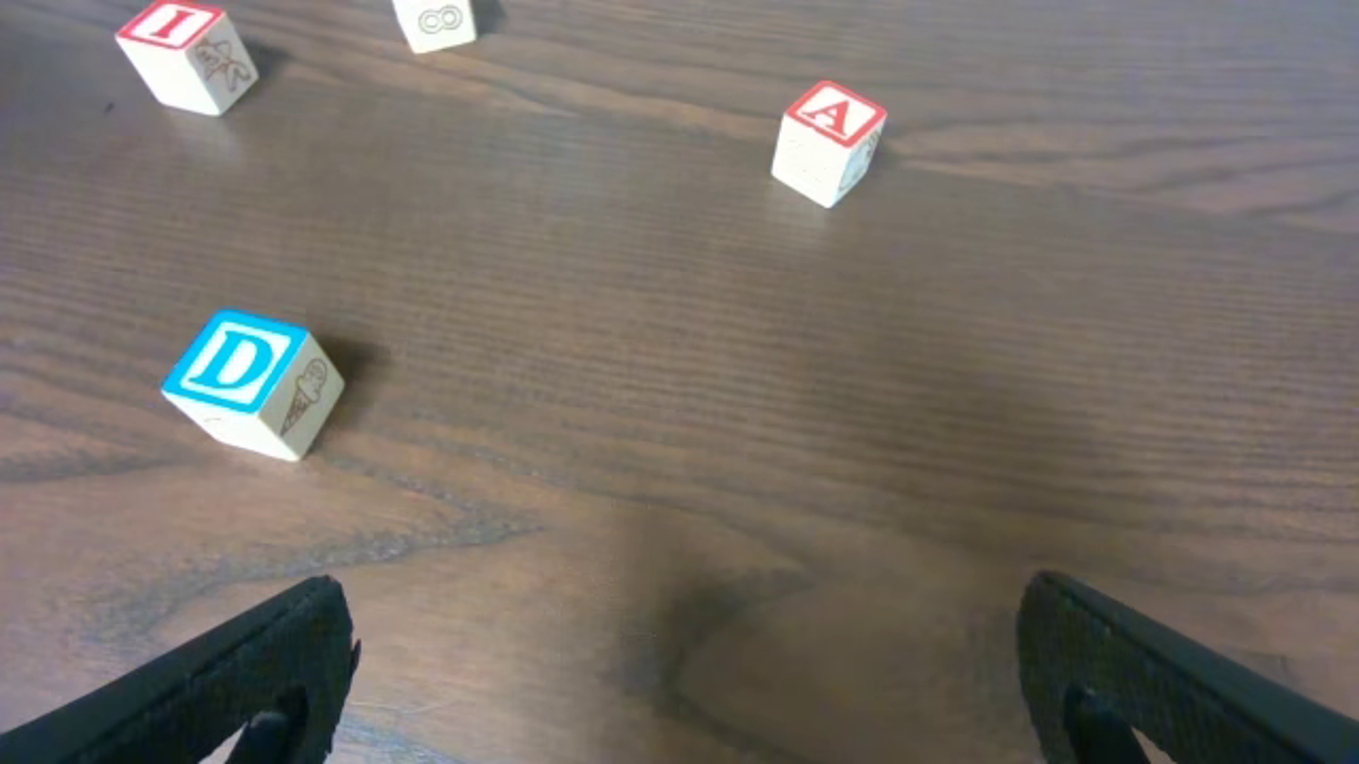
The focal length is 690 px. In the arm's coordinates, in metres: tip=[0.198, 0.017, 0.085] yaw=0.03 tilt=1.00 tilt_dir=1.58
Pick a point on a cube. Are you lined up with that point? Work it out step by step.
Cube: pixel (251, 383)
Spot straight below the gripper: (660, 721)
Offset right in the picture ~ -0.115 m
Offset up in the picture ~ 0.078 m
Picture right, in the arm's axes = (cos(yaw), sin(yaw)) = (cos(0.03), sin(0.03)) = (1.000, 0.030)
Picture up, in the arm's axes = (-sin(yaw), cos(yaw)) = (-0.030, 1.000)
Move = offset right * picture right + offset up * picture up = -0.115 * (1.000, 0.030) + 0.078 * (-0.030, 1.000) = (-0.117, 0.075) m
Target = tip + move = (0.198, 0.017) + (-0.117, 0.075) = (0.081, 0.092) m
Length of the move = sqrt((-0.117)**2 + 0.075**2) = 0.139 m
Lined up (within 0.02 m)? 0.139 >= 0.02, so no
